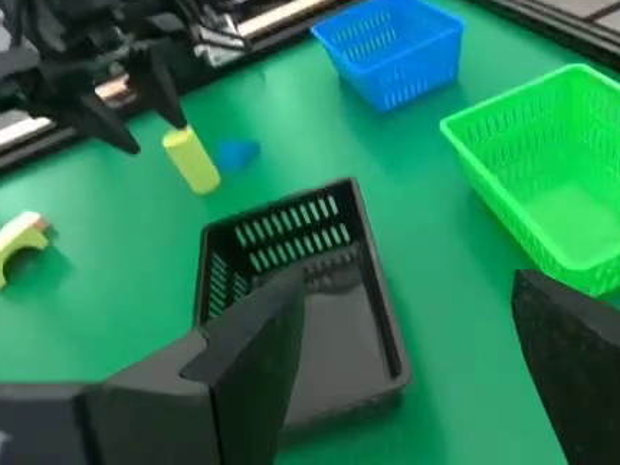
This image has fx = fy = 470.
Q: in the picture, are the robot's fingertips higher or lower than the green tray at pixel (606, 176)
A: Lower.
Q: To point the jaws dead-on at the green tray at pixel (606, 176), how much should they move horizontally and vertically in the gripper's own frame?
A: 0.156 m right and 0.035 m down.
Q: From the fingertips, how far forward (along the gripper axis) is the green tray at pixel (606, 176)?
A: Around 0.207 m.
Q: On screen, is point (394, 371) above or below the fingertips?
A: Below.
